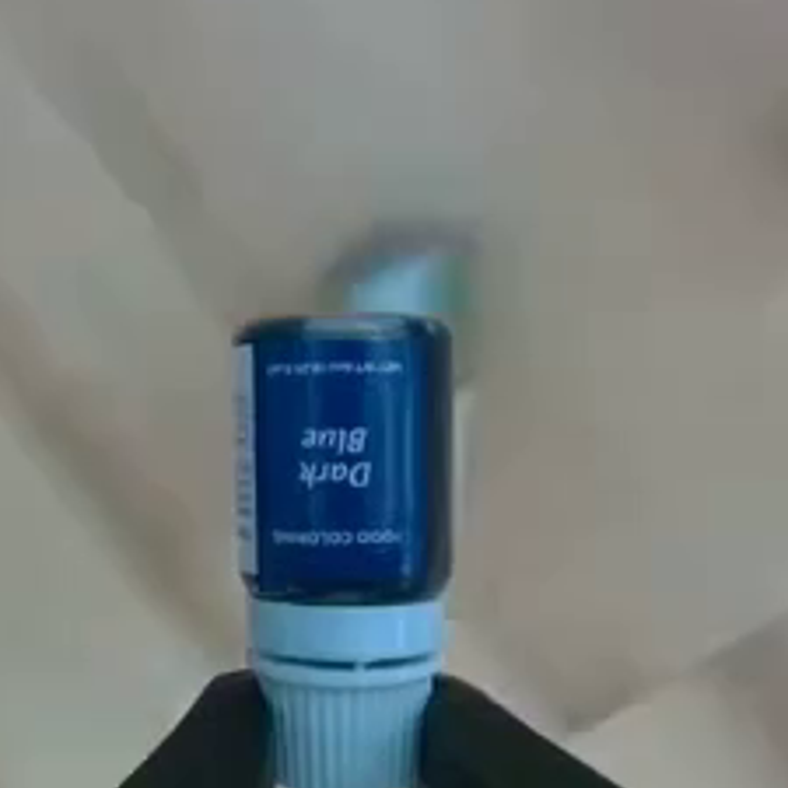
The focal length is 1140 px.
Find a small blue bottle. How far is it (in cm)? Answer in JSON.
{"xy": [341, 376], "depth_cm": 9.3}
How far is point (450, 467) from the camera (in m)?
0.100
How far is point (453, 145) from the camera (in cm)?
17.3
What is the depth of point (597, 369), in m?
0.177
